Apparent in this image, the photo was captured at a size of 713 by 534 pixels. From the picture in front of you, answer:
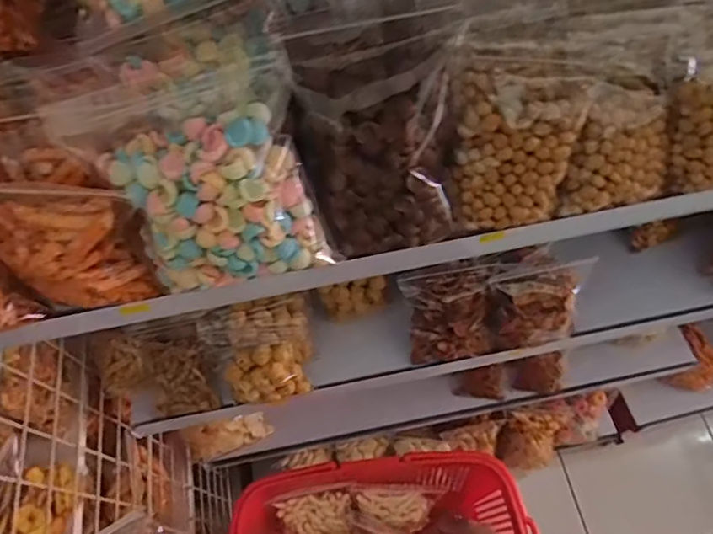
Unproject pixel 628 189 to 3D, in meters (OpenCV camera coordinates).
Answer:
(0.200, -0.057, 0.388)

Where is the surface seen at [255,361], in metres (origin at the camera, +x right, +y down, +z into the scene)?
(-0.113, 0.107, 0.593)

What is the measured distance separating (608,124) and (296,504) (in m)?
0.69

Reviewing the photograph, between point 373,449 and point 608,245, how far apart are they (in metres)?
0.68

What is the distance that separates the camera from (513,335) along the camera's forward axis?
0.64 metres

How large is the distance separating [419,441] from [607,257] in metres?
0.61

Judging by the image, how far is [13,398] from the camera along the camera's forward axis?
52.2 centimetres

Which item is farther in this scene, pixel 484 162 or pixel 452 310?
pixel 452 310

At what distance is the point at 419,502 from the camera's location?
80.3 centimetres

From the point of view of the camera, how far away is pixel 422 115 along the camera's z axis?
0.33m

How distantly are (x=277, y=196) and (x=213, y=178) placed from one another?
4.2 cm

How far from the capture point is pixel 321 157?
346mm

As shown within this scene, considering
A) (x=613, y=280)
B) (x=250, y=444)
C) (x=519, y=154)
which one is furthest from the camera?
(x=250, y=444)

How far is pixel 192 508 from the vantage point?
955 millimetres

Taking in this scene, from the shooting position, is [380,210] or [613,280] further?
[613,280]

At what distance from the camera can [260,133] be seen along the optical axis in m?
0.31

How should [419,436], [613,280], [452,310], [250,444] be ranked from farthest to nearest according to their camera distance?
[419,436]
[250,444]
[613,280]
[452,310]

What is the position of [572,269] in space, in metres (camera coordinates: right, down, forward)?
(0.249, 0.003, 0.607)

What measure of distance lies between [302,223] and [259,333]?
29.0 cm

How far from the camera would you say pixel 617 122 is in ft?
1.21

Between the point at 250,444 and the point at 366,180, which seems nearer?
the point at 366,180

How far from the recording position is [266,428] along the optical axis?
0.94m

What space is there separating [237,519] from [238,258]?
546 millimetres
